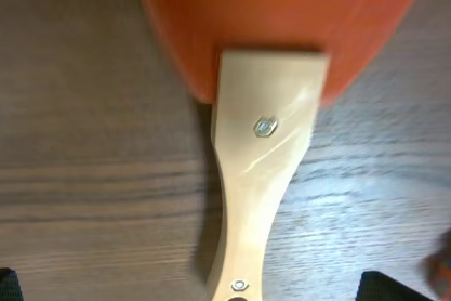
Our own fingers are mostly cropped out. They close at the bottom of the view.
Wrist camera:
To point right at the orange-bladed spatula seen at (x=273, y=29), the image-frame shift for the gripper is up.
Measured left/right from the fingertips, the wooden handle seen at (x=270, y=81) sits 0.028 metres to the right.
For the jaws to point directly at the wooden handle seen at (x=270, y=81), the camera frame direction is up.
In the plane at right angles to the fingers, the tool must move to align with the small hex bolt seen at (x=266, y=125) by 0.028 metres to the right and 0.031 metres up.
